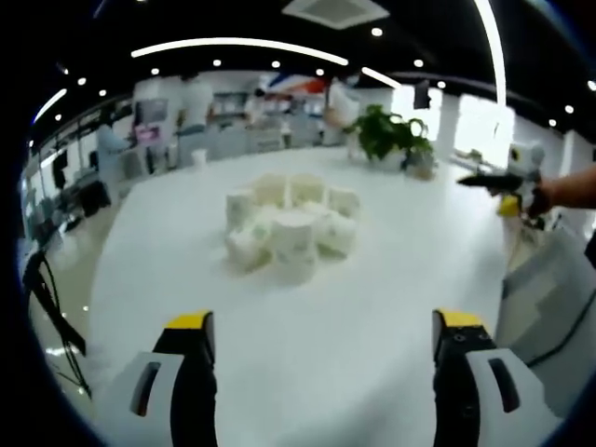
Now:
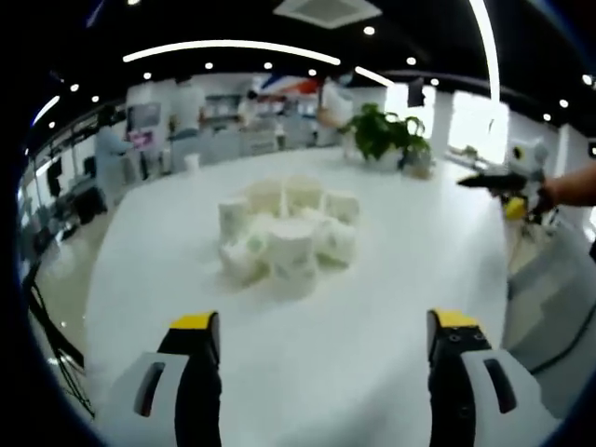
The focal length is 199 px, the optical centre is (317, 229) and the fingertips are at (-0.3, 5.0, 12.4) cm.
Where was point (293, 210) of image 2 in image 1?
[297, 203]
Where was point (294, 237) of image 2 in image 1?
[296, 225]
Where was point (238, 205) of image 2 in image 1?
[244, 196]
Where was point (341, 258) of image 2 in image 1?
[340, 249]
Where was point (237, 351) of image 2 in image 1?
[237, 338]
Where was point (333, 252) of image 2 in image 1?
[333, 243]
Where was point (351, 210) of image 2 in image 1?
[351, 204]
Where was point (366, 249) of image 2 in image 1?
[366, 243]
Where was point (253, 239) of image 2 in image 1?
[258, 228]
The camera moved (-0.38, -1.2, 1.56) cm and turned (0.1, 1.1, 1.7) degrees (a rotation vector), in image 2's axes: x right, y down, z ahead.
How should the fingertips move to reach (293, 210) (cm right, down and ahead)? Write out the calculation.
Same point in image 1: (297, 203)
Lens distortion: small
Corrected for the turn = (297, 203) rotated by (-0.1, -1.1, -1.7) degrees = (292, 204)
Shift in y = 204 - 210 = -6 px, too small to triangulate
Depth by eye ≈ 33.9 cm
Right of the camera = (x - centre x) * depth / focal length = (293 - 317) * 33.9 / 199 = -4.1 cm
Down from the camera = (y - centre y) * depth / focal length = (210 - 229) * 33.9 / 199 = -3.2 cm
Offset = (right, down, depth) - fingertips = (-4.1, -3.2, 33.9) - (-0.3, 5.0, 12.4) = (-3.8, -8.2, 21.5) cm
Would closing now pinch that exact spot? no
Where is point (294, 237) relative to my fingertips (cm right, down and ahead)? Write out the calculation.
Same point in image 1: (296, 225)
Lens distortion: small
Corrected for the turn = (296, 225) rotated by (-0.1, -1.1, -1.7) degrees = (292, 226)
Shift in y = 226 - 237 = -11 px
Pixels from centre = 226 - 229 = -3 px
Depth = (focal length * move down - pixels from centre * move ahead) / shift = (199 * (-1.2) - (-3) * 1.56) / (-11) = (-238.8 - (-4.68)) / (-11) = -234.12 / (-11) = 21.3 cm
Right of the camera = (x - centre x) * depth / focal length = (294 - 317) * 21.3 / 199 = -2.5 cm
Down from the camera = (y - centre y) * depth / focal length = (237 - 229) * 21.3 / 199 = 0.9 cm
Offset = (right, down, depth) - fingertips = (-2.5, 0.9, 21.3) - (-0.3, 5.0, 12.4) = (-2.2, -4.1, 8.9) cm
Would closing now pinch that exact spot? no
